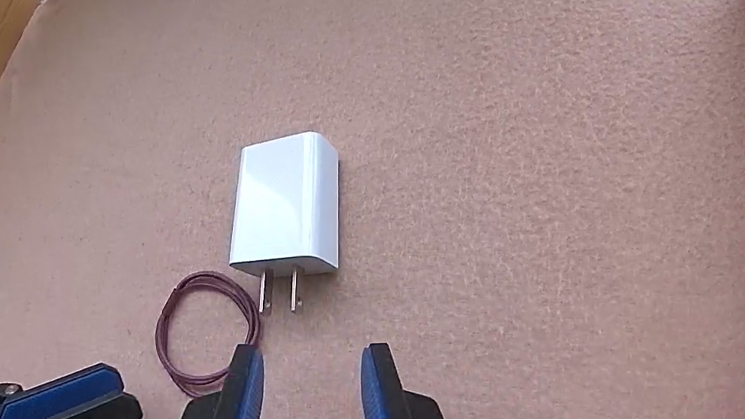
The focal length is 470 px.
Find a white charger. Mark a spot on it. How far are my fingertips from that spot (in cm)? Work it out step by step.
Where the fingertips would meet: pixel (314, 366), depth ≈ 12.9 cm
White charger: pixel (285, 216), depth ≈ 15.2 cm
Ahead = object depth − fingertip depth = 15.2 − 12.9 = 2.3 cm
Right of the fingertips ≈ -0.9 cm
Down from the fingertips ≈ -4.3 cm
Distance = √(ahead² + right² + down²) = √(2.3² + (-0.9)² + (-4.3)²) = 5.0 cm
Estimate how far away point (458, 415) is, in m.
0.128
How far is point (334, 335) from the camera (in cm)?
15.5
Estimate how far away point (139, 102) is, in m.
0.252
